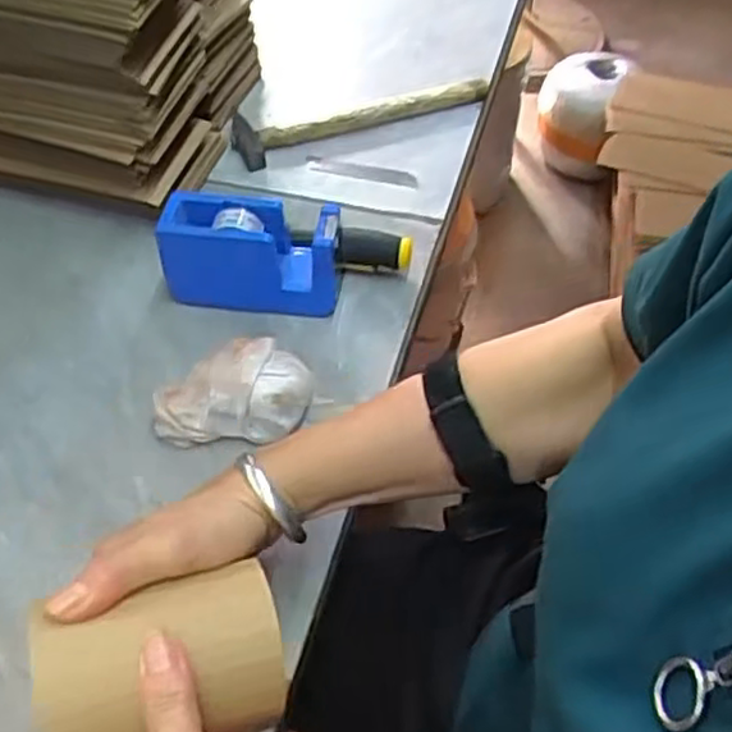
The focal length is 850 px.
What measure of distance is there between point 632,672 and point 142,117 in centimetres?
53.0

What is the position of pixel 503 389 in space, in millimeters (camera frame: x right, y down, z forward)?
(71, 12, 440)

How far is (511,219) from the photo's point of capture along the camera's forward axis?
1.547 meters

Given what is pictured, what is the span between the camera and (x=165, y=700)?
36.8 cm

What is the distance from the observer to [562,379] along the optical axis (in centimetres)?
43.7

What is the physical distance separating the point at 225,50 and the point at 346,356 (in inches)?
12.82

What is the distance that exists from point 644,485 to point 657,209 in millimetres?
1113

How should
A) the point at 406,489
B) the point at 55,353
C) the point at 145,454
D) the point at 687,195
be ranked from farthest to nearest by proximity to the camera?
1. the point at 687,195
2. the point at 55,353
3. the point at 145,454
4. the point at 406,489

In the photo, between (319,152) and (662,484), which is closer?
(662,484)

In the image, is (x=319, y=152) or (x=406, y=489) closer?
(x=406, y=489)

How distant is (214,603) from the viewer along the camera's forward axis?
409 millimetres

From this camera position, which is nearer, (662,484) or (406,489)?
(662,484)

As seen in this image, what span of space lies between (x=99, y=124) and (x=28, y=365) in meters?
0.189

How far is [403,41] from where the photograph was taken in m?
0.842

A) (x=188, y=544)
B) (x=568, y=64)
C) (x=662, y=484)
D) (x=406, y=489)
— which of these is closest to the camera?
(x=662, y=484)

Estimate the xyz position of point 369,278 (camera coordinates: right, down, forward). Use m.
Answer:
(0.003, -0.069, 0.670)

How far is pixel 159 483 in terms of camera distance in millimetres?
568

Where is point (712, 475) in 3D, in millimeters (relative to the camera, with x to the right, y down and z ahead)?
(106, 34, 260)

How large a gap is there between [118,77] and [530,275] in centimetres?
110.6

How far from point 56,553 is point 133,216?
294 millimetres

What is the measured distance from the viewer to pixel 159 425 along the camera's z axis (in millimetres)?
575

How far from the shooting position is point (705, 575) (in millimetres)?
248

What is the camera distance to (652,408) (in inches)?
12.00
